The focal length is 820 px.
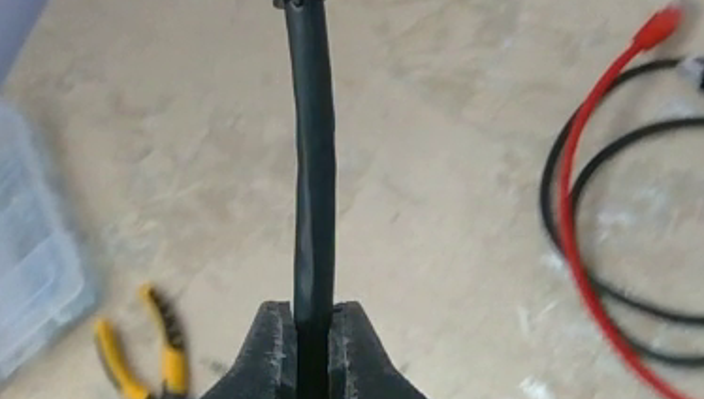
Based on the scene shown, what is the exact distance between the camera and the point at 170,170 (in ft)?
1.968

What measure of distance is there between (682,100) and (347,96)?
210mm

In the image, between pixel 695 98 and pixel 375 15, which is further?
pixel 375 15

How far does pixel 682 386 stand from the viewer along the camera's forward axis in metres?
0.398

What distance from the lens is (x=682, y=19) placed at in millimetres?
468

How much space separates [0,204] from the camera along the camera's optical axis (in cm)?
61.5

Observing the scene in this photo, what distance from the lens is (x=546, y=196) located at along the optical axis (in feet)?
1.508

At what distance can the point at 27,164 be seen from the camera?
0.616 m

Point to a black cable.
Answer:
[313, 145]

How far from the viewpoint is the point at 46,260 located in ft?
1.884

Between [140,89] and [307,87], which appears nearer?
[307,87]

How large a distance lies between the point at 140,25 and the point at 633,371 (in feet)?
1.548

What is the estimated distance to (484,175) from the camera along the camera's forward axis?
1.595ft

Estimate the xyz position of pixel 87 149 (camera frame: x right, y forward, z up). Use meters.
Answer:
(-0.212, 0.648, 0.040)

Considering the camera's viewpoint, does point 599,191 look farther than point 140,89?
No

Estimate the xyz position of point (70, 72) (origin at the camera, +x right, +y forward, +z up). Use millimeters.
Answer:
(-241, 694, 108)

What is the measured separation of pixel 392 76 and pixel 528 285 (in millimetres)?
172

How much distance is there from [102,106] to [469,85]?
31.2cm
